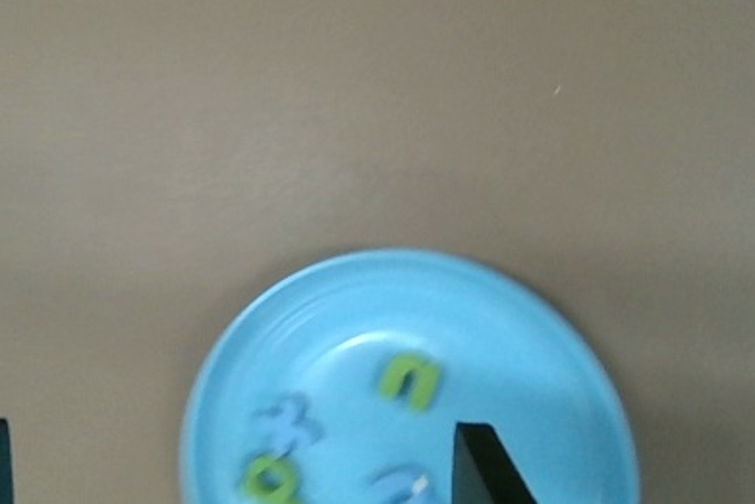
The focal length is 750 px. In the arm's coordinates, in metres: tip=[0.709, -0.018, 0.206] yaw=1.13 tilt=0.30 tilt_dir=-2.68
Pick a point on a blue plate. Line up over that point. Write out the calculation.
Blue plate: pixel (331, 398)
Spot straight below the gripper: (359, 349)
Error right in the image ~ -0.014 m
Error up in the image ~ -0.024 m
Image right, in the arm's axes = (cos(yaw), sin(yaw)) = (cos(1.13), sin(1.13)) = (0.427, 0.904)
Image up, in the arm's axes = (-sin(yaw), cos(yaw)) = (-0.904, 0.427)
Move = error right * image right + error up * image up = -0.014 * (0.427, 0.904) + (-0.024) * (-0.904, 0.427) = (0.016, -0.023) m
New position = tip + move = (0.709, -0.018) + (0.016, -0.023) = (0.725, -0.041) m
Distance to move = sqrt(0.016**2 + (-0.023)**2) = 0.028 m
Already lined up (within 0.02 m)? 0.028 >= 0.02, so no
